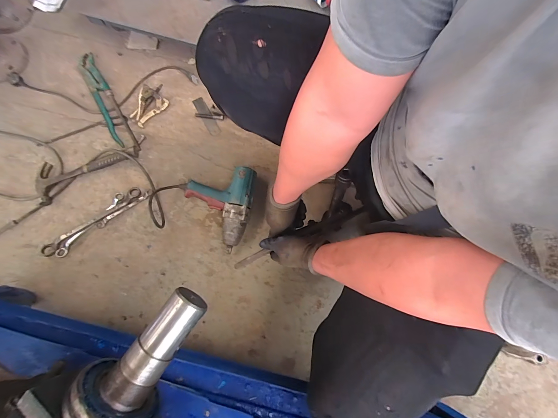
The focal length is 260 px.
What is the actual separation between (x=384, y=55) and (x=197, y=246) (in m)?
0.703

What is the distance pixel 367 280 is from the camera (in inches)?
14.33

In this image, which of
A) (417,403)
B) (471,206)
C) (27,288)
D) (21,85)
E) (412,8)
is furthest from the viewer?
(21,85)

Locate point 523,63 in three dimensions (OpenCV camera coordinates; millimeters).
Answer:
(157, -93, 166)

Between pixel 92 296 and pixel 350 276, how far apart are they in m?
0.768

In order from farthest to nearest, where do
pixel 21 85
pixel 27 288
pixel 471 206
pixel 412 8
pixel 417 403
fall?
pixel 21 85
pixel 27 288
pixel 417 403
pixel 471 206
pixel 412 8

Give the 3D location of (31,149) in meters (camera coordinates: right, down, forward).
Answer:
(-0.800, -0.191, 0.841)

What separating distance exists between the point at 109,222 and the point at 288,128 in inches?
27.64

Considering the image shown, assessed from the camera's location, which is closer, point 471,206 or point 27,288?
point 471,206

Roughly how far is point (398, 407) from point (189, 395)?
37.0cm

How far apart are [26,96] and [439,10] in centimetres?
121.6

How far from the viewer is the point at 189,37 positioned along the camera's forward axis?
805 mm

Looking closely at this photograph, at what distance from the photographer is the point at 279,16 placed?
0.364 metres

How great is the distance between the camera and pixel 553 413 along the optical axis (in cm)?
68.2

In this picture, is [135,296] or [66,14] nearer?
[135,296]

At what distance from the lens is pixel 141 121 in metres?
0.849

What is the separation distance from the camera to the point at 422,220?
347 millimetres

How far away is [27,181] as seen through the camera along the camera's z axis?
0.828 meters

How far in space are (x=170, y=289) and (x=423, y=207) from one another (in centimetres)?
70.2

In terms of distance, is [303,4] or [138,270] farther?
[303,4]

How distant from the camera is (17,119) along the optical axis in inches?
33.94

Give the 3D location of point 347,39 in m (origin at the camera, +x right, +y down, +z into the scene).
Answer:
(0.060, -0.148, 0.227)

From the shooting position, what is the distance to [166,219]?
804 mm
